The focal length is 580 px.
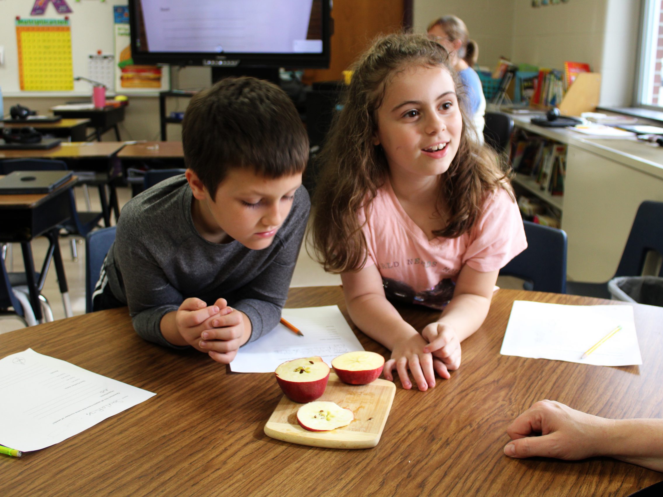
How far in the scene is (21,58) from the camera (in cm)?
515

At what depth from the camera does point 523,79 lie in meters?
4.39

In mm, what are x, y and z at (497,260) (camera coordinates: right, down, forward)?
(339, 24, 1185)

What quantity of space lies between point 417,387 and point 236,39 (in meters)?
3.78

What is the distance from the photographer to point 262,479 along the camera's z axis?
0.66m

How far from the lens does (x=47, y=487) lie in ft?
2.14

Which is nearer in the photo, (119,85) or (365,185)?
(365,185)

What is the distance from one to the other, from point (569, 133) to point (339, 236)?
87.0 inches

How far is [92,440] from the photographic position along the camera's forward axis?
742 millimetres

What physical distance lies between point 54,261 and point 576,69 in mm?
3235

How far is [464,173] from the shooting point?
4.01ft

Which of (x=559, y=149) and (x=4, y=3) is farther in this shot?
(x=4, y=3)

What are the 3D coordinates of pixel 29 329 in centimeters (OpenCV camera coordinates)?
(-56, 15, 106)

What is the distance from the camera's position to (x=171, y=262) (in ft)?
3.37

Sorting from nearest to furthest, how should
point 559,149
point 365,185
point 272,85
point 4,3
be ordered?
point 272,85, point 365,185, point 559,149, point 4,3

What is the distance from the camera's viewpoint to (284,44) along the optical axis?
13.5 feet

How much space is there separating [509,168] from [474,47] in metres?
2.61

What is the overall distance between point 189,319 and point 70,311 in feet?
5.87

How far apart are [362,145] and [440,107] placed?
18 cm

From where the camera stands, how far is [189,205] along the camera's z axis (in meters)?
1.02

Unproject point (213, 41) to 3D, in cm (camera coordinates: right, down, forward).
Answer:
(-85, -149, 416)

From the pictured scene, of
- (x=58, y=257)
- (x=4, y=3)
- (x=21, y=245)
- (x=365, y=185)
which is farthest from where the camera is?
(x=4, y=3)

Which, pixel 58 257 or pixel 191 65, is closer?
pixel 58 257
